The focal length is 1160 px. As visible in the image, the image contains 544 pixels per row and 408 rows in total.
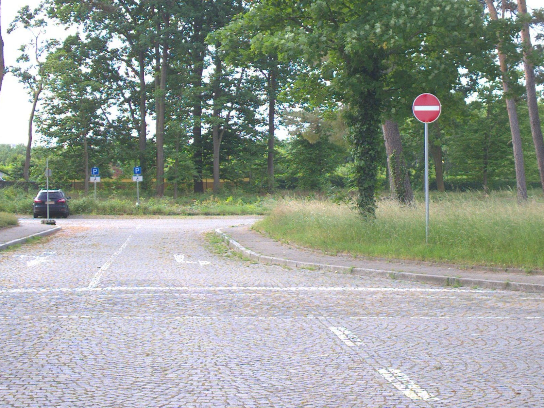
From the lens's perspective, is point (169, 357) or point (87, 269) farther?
point (87, 269)

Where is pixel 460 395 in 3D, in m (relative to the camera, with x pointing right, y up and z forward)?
(1.39, -1.40, 8.57)

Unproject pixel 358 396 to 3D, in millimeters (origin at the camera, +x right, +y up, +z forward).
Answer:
(635, -1405, 8570)

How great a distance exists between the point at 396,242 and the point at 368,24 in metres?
4.78

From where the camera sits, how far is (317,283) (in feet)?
62.0

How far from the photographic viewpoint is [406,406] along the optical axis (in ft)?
26.6

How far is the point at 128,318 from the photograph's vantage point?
1351cm

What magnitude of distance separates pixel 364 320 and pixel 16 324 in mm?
3936

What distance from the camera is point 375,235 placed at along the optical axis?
25563mm

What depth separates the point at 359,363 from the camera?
10.2 metres

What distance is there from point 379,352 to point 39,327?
12.4 ft

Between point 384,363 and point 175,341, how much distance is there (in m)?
2.26

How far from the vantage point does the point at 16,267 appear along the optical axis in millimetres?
22182

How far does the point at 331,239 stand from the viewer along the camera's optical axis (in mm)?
27440

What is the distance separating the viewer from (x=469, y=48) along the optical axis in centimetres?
3029

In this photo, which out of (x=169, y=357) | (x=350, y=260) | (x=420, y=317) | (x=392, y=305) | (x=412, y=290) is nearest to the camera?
(x=169, y=357)

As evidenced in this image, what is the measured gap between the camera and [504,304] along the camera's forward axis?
52.1ft

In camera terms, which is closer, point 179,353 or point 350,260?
point 179,353

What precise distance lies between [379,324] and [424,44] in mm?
15874

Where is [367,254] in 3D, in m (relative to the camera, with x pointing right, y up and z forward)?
(2.01, -1.05, 24.64)

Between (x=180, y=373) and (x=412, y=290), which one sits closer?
(x=180, y=373)

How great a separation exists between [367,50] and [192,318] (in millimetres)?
12414

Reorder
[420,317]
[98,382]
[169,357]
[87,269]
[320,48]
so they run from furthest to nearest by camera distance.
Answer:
[320,48]
[87,269]
[420,317]
[169,357]
[98,382]
